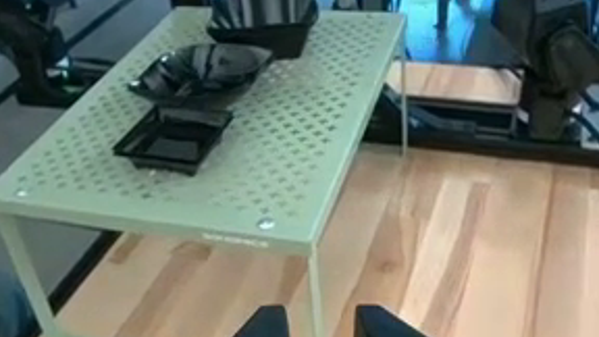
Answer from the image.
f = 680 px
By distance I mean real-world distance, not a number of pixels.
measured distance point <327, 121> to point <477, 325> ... 0.193 m.
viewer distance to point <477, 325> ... 0.509 m.
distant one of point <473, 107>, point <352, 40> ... Point <473, 107>.
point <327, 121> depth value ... 0.476 m.
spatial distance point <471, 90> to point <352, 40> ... 0.252 m.
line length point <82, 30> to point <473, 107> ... 3.025 m.
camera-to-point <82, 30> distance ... 3.403 m.
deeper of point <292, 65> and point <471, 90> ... Point <471, 90>.
